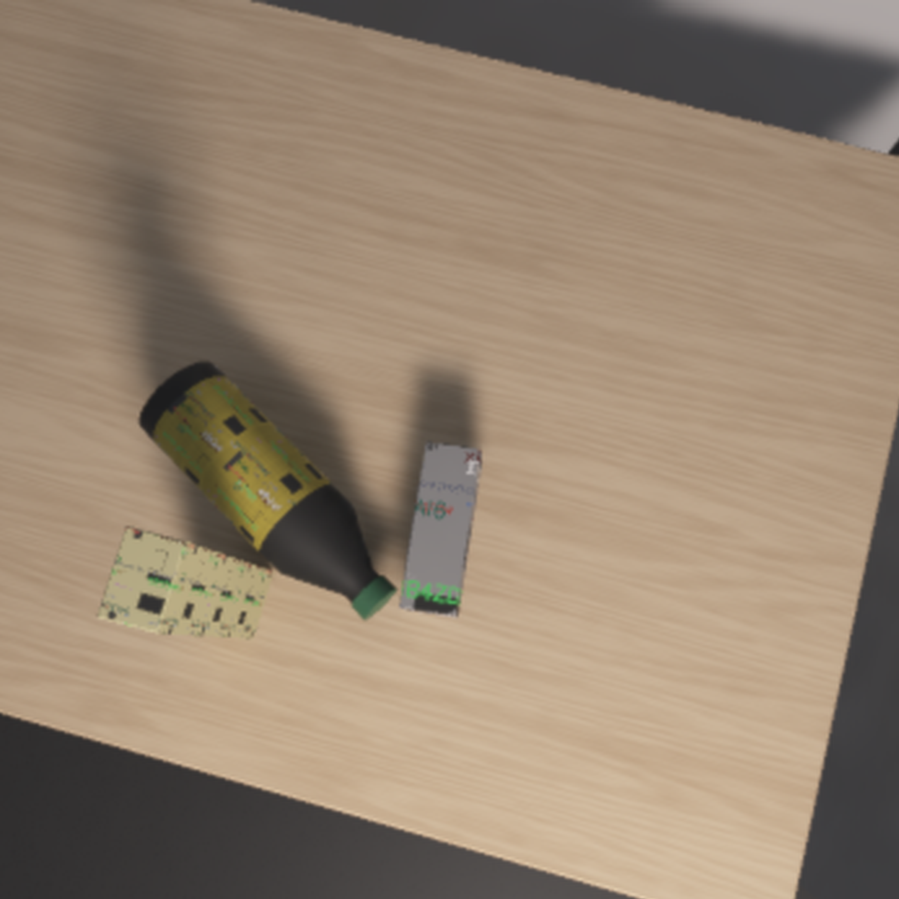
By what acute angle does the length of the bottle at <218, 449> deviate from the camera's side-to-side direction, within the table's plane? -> About 46°
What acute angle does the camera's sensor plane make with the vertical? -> About 77°
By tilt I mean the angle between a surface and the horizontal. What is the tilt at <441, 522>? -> About 0°
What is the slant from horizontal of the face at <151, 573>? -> About 0°
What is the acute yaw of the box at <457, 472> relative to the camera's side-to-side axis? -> About 81°
